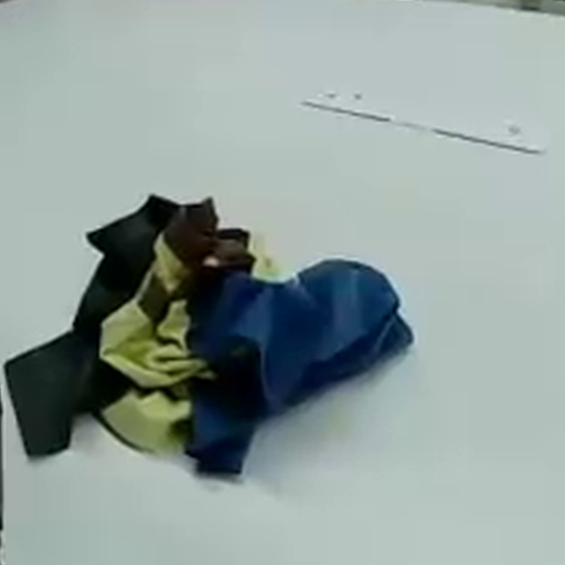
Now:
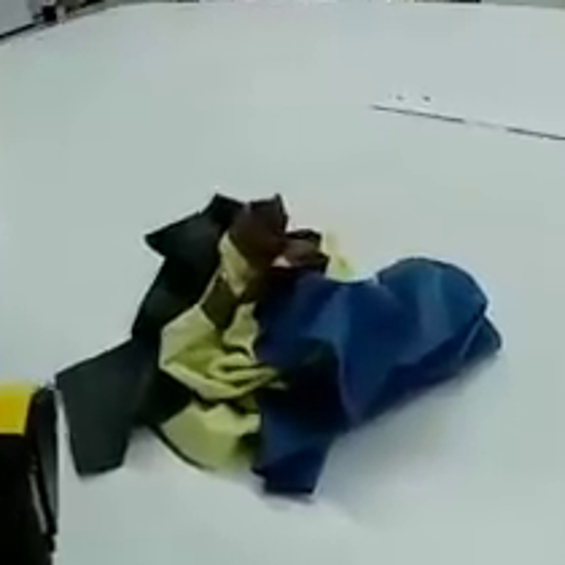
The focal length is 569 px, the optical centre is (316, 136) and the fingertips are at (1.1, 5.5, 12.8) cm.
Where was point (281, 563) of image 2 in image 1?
[214, 541]
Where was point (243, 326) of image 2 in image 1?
[176, 320]
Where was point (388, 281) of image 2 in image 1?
[308, 282]
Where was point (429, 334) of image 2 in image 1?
[342, 333]
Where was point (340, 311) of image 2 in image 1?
[263, 310]
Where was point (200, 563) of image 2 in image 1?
[142, 539]
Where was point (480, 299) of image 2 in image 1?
[392, 299]
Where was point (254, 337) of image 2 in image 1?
[185, 331]
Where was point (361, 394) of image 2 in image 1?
[281, 386]
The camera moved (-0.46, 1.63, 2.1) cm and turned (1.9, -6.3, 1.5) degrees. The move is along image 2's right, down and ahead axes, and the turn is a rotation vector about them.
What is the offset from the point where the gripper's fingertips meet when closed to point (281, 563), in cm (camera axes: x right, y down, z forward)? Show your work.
Same point in image 1: (214, 541)
Lens distortion: too large to triangulate
Depth by eye: about 18.8 cm
Right of the camera: about -1.5 cm
Down from the camera: about 17.8 cm
From the fingertips = (right, down, depth) - fingertips = (-1.5, 17.8, 18.8) - (1.1, 5.5, 12.8) = (-2.6, 12.3, 6.0) cm
Is that point where the fingertips would close? no
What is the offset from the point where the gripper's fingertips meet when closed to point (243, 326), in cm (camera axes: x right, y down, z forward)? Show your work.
Same point in image 1: (176, 320)
Lens distortion: too large to triangulate
Depth by eye: about 28.3 cm
Right of the camera: about -3.8 cm
Down from the camera: about 9.9 cm
From the fingertips = (right, down, depth) - fingertips = (-3.8, 9.9, 28.3) - (1.1, 5.5, 12.8) = (-4.9, 4.4, 15.5) cm
Is that point where the fingertips would close? no
